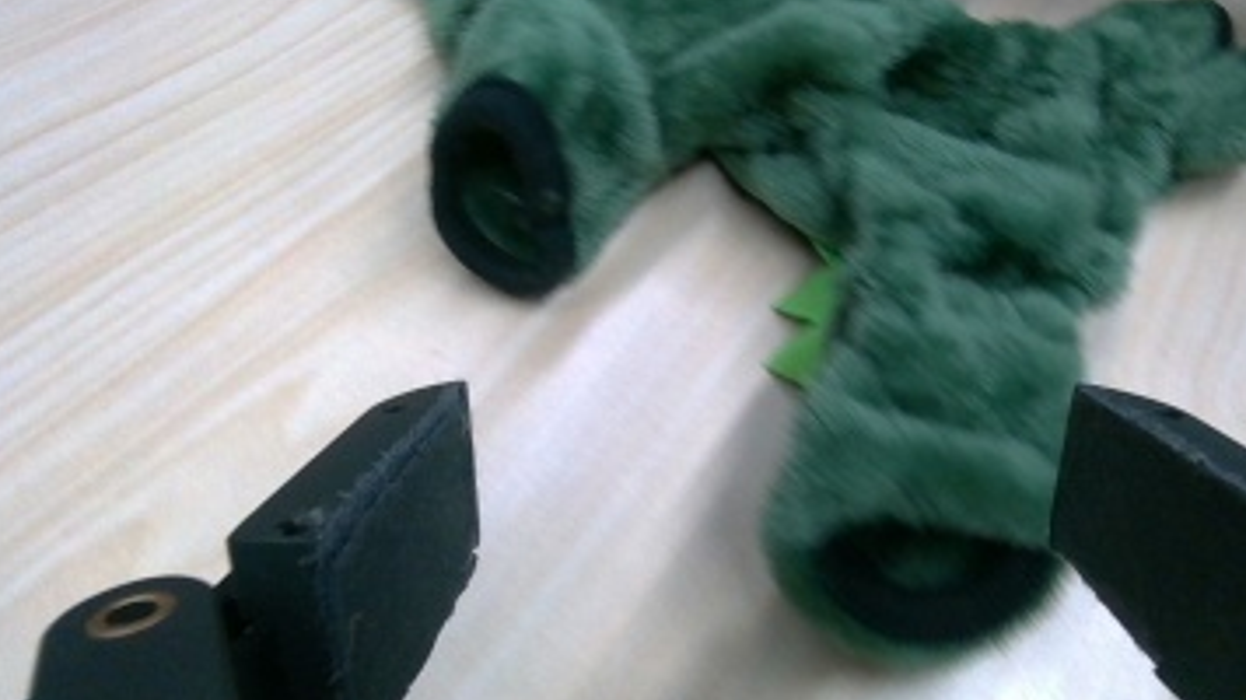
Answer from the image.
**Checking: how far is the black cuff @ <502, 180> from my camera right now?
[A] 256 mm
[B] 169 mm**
B

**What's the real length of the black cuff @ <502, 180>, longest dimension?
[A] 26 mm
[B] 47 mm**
B

